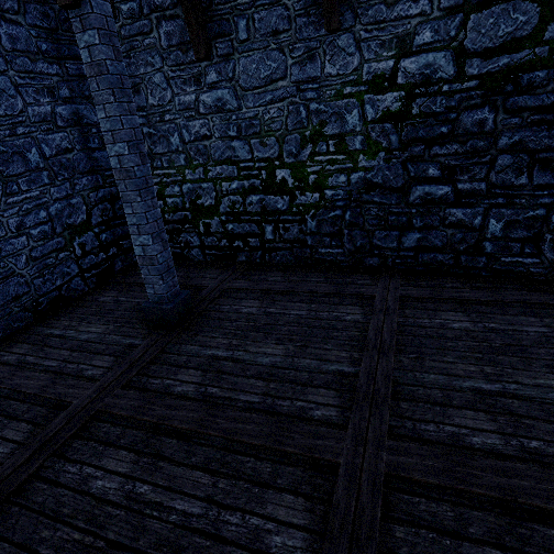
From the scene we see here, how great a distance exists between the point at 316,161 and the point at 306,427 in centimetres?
452

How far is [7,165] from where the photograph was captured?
5.66 m

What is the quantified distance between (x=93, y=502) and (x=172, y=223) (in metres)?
5.83

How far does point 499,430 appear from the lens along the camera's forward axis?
3.07 m

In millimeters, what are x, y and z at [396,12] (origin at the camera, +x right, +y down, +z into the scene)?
(1718, -3811, 4929)

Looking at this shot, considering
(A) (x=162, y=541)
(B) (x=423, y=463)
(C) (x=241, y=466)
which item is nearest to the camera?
(A) (x=162, y=541)

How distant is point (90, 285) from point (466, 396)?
6902mm

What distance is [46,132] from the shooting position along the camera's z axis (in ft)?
20.5

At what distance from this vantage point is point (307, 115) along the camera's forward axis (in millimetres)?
5924

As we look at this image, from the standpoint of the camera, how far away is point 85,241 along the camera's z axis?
23.2 feet

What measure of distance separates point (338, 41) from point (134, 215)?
407 cm

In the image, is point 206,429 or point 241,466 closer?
point 241,466

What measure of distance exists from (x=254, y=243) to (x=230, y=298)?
1680 mm

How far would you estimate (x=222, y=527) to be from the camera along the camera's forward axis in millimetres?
2626

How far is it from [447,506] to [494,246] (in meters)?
4.13

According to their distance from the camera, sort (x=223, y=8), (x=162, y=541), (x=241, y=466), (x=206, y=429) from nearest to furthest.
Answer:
(x=162, y=541) < (x=241, y=466) < (x=206, y=429) < (x=223, y=8)

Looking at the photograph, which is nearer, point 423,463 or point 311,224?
point 423,463

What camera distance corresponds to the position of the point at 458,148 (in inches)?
208

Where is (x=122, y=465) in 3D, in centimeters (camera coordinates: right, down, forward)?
(-139, 169, 322)

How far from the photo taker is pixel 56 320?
19.9 feet

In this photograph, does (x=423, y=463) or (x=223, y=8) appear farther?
(x=223, y=8)

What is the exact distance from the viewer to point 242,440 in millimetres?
3275

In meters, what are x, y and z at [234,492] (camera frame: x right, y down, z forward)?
(-0.34, 1.71, 2.85)
